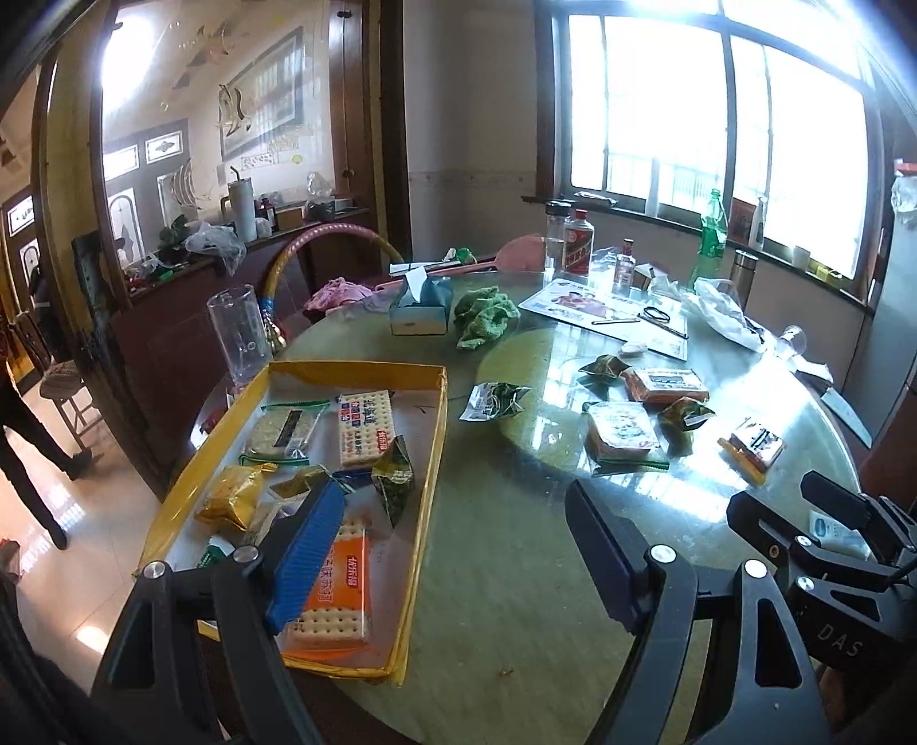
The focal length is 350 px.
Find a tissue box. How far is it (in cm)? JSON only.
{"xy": [412, 316], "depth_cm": 50.9}
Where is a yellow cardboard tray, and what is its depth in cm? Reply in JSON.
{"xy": [371, 376], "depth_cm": 39.5}
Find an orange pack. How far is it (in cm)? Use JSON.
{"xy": [332, 624], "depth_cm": 17.8}
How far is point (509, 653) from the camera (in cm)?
20.4
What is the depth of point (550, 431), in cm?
37.0
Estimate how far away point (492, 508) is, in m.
0.316
